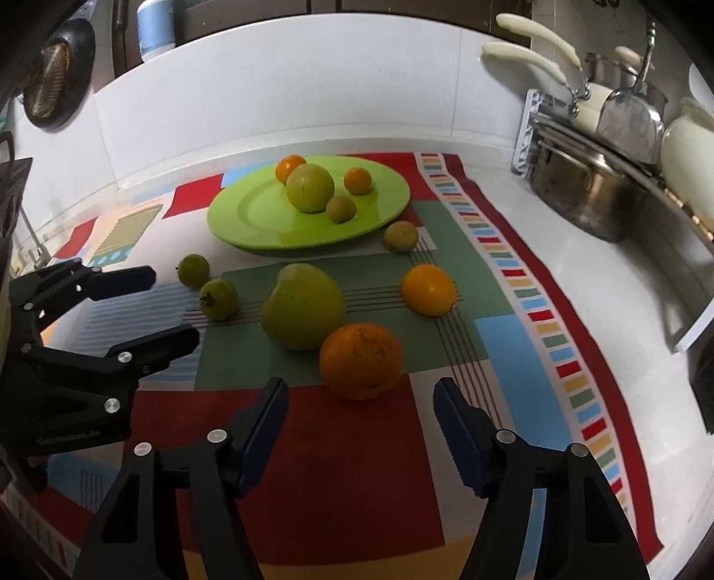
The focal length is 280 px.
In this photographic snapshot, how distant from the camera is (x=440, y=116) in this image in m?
0.342

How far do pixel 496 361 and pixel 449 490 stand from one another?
8.6 cm

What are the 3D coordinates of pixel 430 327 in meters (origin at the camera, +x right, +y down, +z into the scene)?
(0.046, 0.014, 0.177)

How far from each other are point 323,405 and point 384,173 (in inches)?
10.71

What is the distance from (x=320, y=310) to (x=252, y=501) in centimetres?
10.7

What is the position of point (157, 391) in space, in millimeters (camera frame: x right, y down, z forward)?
(-135, 57, 140)

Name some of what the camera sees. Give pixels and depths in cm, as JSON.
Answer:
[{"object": "brownish fruit", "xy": [401, 236], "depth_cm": 21.5}, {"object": "green plate", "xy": [249, 214], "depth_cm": 26.7}, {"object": "colourful patterned mat", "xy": [312, 468], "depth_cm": 11.9}, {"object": "big green apple", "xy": [304, 312], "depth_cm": 13.8}]

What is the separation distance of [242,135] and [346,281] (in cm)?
31.3

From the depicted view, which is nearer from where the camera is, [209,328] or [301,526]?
[301,526]

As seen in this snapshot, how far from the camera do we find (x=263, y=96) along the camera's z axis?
0.286m

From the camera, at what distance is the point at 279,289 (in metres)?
0.142

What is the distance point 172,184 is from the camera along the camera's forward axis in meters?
0.335

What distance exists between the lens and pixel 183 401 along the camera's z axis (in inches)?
5.42

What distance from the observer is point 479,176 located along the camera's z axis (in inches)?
14.44

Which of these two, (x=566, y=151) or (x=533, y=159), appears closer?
(x=566, y=151)

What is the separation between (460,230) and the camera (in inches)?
10.03

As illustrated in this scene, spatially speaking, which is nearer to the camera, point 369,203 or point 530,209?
point 369,203

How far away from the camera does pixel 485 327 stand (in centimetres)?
17.7
